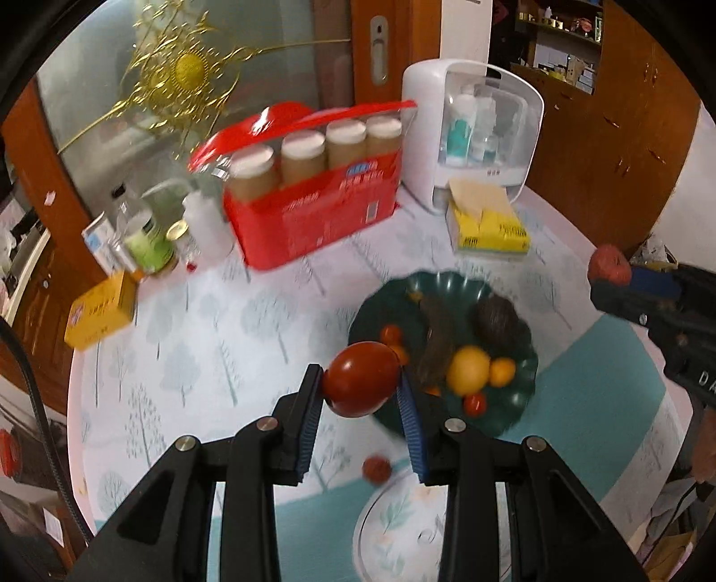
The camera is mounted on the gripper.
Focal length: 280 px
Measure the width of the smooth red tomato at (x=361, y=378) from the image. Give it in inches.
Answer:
Approximately 1.4 inches
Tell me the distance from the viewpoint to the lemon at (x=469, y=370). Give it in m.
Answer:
Approximately 0.264 meters
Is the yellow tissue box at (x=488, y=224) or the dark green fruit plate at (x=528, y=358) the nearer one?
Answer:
The dark green fruit plate
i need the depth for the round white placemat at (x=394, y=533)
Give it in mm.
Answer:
Approximately 208 millimeters
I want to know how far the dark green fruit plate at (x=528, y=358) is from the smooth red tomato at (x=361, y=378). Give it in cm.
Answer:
Approximately 28.7 centimeters
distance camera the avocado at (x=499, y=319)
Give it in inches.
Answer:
Approximately 11.3 inches
